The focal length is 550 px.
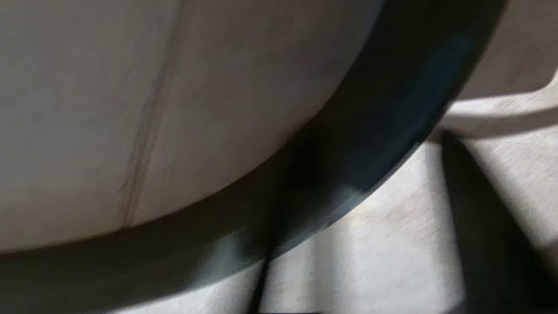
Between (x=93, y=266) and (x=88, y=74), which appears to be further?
(x=93, y=266)

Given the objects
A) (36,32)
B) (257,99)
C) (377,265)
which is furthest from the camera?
(377,265)

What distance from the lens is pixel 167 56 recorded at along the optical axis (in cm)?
11.9

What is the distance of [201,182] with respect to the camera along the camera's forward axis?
0.495 ft

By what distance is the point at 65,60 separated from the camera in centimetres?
11.7

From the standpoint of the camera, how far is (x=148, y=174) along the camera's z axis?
15.0cm

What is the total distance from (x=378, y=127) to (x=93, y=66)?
62 mm

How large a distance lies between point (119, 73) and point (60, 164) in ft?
0.12

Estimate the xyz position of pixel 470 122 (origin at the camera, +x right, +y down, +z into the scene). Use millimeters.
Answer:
(53, -9, 148)

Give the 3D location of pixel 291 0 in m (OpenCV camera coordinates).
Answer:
(0.003, -0.031, 0.110)

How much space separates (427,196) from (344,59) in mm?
81

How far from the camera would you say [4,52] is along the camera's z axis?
0.11 meters

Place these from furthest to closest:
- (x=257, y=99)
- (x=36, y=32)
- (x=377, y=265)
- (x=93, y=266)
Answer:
(x=377, y=265)
(x=93, y=266)
(x=257, y=99)
(x=36, y=32)

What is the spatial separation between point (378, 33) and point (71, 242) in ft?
0.35

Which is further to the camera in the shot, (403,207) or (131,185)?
(403,207)

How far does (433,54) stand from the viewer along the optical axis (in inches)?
4.20

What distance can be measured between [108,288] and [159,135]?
0.189ft

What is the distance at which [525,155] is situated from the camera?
164mm

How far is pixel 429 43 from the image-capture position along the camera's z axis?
0.10 m

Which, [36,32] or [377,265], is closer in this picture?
[36,32]

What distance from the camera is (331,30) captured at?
0.12m

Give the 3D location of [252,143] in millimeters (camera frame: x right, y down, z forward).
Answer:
(-6, -3, 140)
